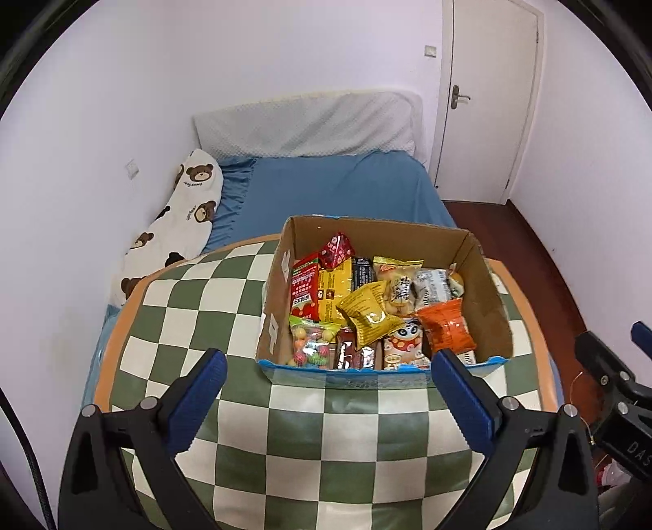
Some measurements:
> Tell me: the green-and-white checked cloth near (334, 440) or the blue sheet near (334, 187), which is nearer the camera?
the green-and-white checked cloth
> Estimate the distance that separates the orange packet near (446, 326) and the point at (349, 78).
roughly 5.3 feet
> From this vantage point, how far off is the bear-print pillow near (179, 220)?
roughly 3.5 feet
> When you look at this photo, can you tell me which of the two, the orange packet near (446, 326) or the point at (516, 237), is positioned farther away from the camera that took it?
the point at (516, 237)
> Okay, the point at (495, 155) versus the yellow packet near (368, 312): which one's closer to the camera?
the yellow packet near (368, 312)
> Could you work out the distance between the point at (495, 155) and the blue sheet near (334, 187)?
roughly 5.0 feet
